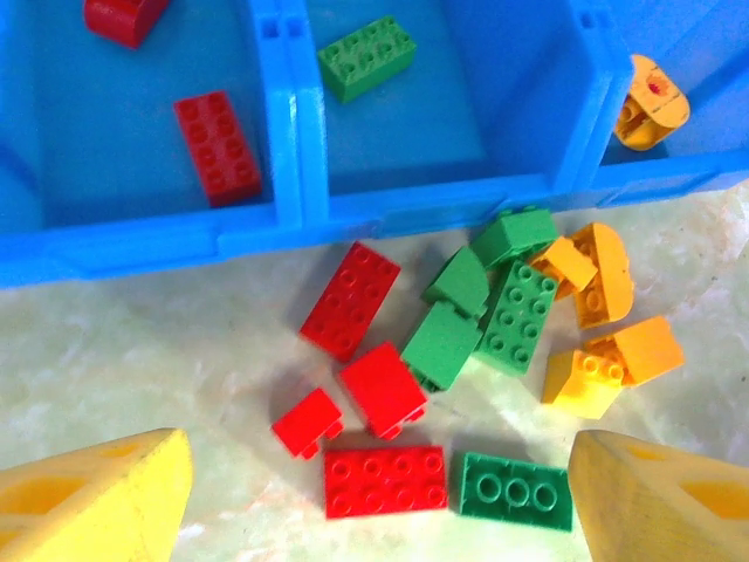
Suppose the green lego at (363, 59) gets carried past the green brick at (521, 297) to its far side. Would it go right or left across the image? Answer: right
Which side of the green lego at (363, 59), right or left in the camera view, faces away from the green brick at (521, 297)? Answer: left
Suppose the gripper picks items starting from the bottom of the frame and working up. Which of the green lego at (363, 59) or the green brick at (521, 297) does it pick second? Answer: the green lego
